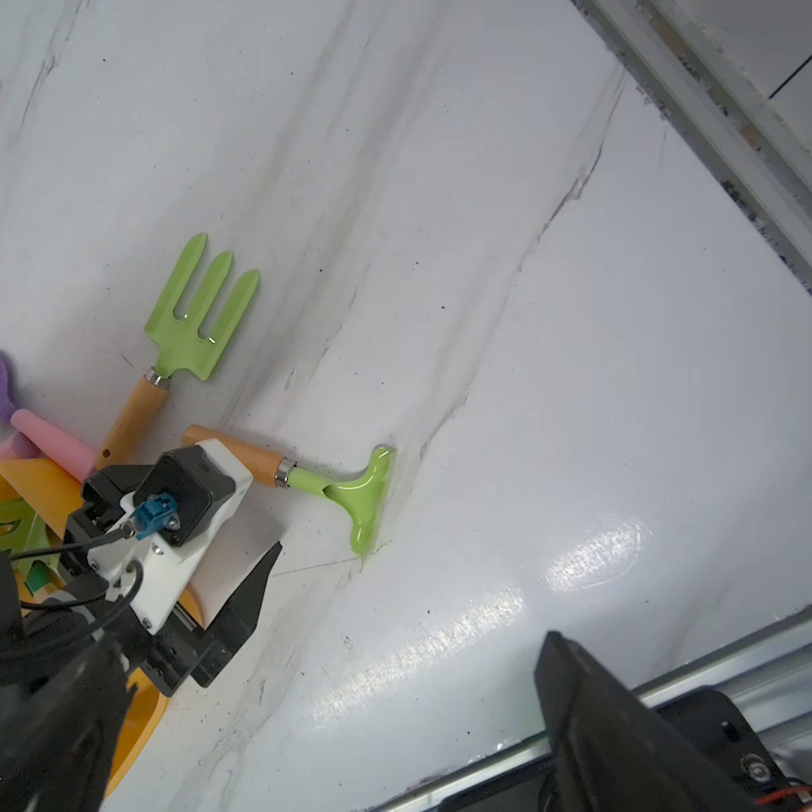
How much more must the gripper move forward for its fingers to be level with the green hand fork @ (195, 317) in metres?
0.281 m
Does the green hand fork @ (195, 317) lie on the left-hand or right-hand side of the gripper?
Left
